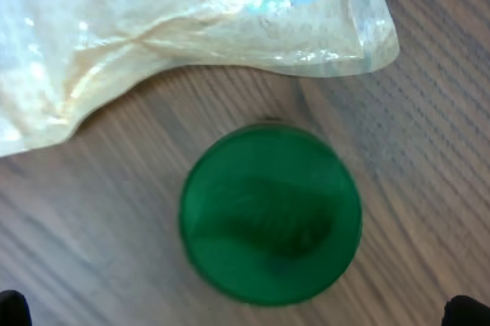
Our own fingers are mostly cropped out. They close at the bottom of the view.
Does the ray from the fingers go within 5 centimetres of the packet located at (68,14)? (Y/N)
N.
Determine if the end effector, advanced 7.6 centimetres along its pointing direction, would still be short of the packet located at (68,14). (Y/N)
Y.
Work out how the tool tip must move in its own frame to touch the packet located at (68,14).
8.8 centimetres left; 5.4 centimetres up; 14.2 centimetres forward.
